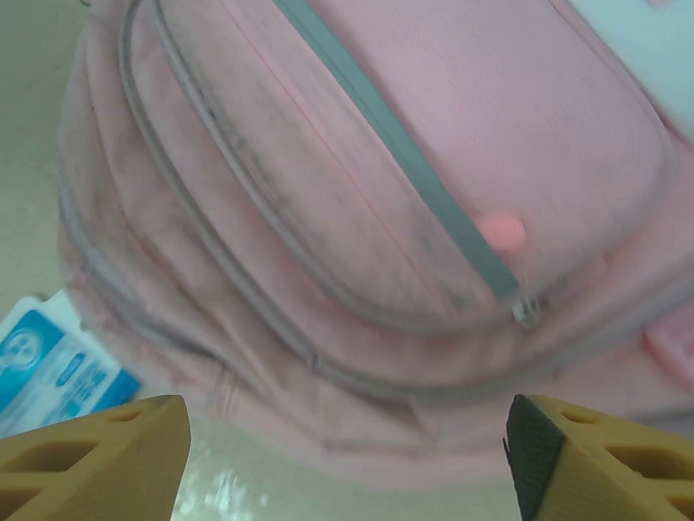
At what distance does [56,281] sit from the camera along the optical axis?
0.24 metres

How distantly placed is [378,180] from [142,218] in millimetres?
95

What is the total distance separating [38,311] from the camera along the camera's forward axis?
236mm

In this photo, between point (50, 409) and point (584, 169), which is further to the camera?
point (50, 409)

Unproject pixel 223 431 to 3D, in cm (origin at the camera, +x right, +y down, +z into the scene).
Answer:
(-6.1, 8.5, 21.4)

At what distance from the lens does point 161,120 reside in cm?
18.1

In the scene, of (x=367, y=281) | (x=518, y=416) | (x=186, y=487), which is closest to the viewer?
(x=518, y=416)

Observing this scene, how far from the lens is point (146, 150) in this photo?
0.588ft

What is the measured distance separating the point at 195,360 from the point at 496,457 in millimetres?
125

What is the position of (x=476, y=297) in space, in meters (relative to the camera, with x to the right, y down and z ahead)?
(0.044, 0.012, 0.149)

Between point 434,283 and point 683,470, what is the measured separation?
9.2 cm

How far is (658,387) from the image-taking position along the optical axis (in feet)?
0.55

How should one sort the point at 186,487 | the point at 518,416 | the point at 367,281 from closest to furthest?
the point at 518,416, the point at 367,281, the point at 186,487

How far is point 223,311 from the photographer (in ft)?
0.54

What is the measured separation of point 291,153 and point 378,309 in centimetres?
7.0

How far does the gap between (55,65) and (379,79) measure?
227 mm

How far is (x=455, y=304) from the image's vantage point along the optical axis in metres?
0.15

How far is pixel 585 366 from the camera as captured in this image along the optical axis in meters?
0.17

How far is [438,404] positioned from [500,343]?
0.109ft

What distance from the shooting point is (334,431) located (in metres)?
0.16

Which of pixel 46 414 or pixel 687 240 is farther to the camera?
pixel 46 414

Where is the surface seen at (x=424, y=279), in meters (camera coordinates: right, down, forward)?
(0.027, 0.007, 0.152)

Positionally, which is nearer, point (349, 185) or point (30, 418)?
point (349, 185)
